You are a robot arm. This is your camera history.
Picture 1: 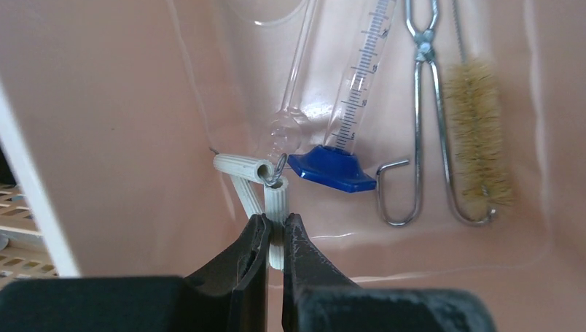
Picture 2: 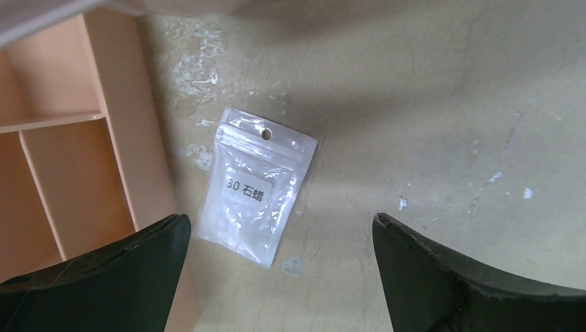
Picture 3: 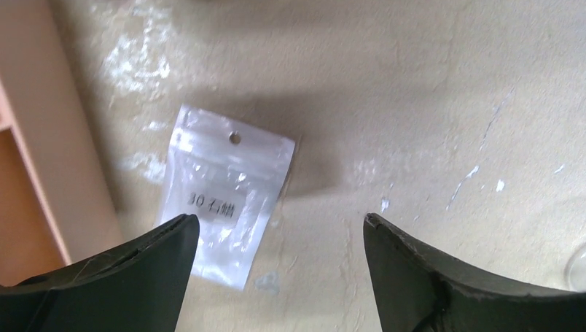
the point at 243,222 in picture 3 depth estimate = 16.7 centimeters
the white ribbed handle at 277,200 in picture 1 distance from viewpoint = 13.0 centimeters
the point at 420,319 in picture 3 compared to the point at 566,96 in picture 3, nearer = the point at 420,319 in picture 3
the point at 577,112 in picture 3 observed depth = 17.2 centimeters
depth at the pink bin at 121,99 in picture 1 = 14.0 centimeters
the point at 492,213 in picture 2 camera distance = 18.6 centimeters
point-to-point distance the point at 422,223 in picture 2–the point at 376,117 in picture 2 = 7.3 centimeters
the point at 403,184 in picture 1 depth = 21.3 centimeters
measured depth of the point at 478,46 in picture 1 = 18.1 centimeters
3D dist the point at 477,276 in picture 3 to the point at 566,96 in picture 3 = 15.3 centimeters
